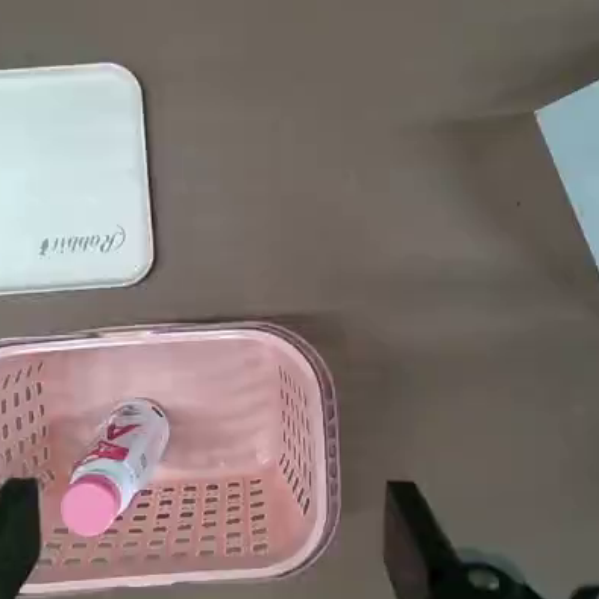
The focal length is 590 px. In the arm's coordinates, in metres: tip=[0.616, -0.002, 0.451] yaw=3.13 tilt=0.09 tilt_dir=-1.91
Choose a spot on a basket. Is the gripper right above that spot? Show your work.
Basket: at (308, 428)
Where the gripper would land: (234, 328)
Offset right in the picture ≈ 0.060 m
Offset up in the picture ≈ -0.065 m
Picture right, in the arm's axes = (cos(yaw), sin(yaw)) = (cos(3.13), sin(3.13)) = (-1.000, 0.012)
Picture up, in the arm's axes = (-sin(yaw), cos(yaw)) = (-0.012, -1.000)
Move = offset right × picture right + offset up × picture up = 0.060 × (-1.000, 0.012) + (-0.065) × (-0.012, -1.000) = (-0.059, 0.066) m
Target = tip + move = (0.616, -0.002) + (-0.059, 0.066) = (0.557, 0.064) m
Distance to move = √((-0.059)² + 0.066²) = 0.089 m
Lined up (within 0.02 m)? 0.089 ≥ 0.02, so no
